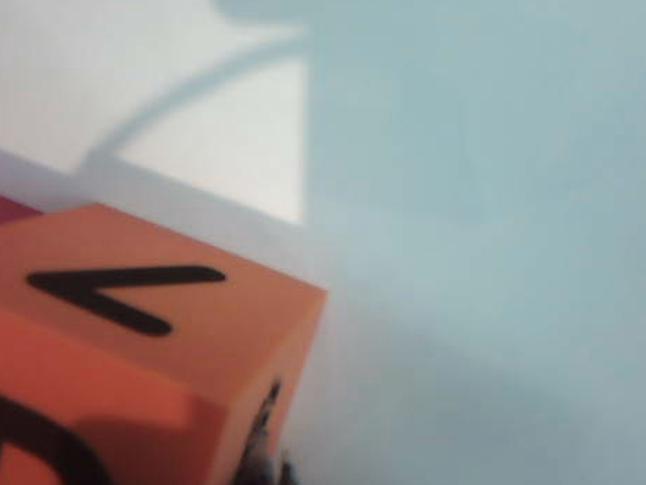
distance camera the spot at (514, 32)
Answer in cm.
10.5
depth from camera for the spot at (432, 21)
Answer in cm.
10.7
The spot at (473, 47) to the spot at (443, 110), how far (cm)?
1.1
how far away is the spot at (510, 113) from the camera in this shot
Answer in cm.
10.7
Is the spot at (247, 207) less than 8.7 cm out from the lens? (yes/no)
No.
Depth to the spot at (328, 106), please. Answer in cm.
11.5
Checking: how far is the spot at (443, 110) from my camera right now (cm)?
11.0
Estimate the camera's range to the spot at (473, 47). Answer in cm.
10.7
